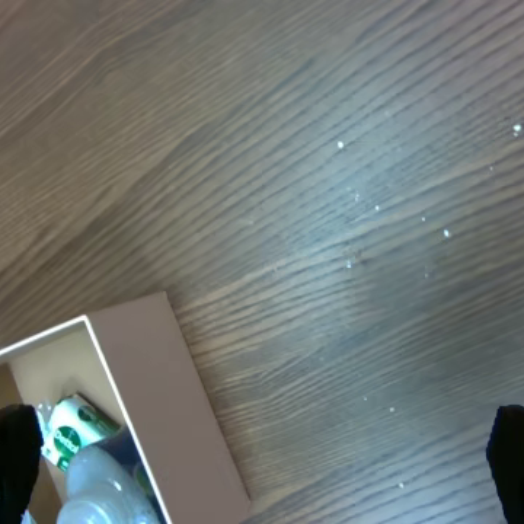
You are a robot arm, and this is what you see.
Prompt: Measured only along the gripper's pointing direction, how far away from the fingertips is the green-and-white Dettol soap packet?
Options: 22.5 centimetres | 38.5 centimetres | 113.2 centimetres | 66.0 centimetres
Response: 22.5 centimetres

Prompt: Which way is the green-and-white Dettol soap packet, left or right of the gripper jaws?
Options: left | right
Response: left

